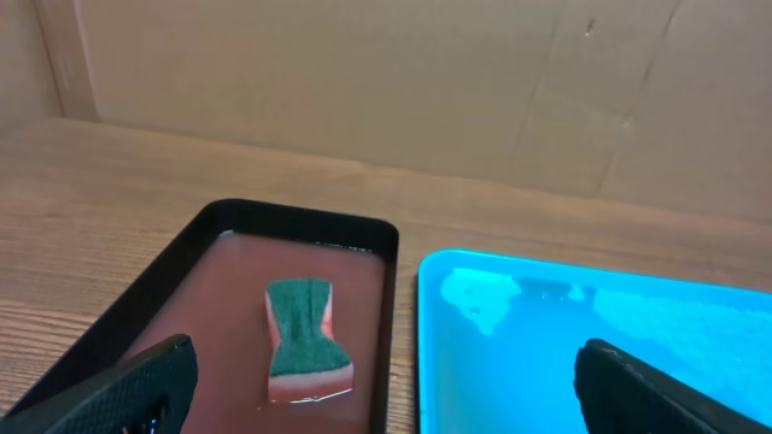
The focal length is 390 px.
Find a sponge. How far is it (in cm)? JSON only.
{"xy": [311, 368], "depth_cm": 24.9}
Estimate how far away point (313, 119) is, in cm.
59.0
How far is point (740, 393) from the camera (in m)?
0.308
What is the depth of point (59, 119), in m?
0.601
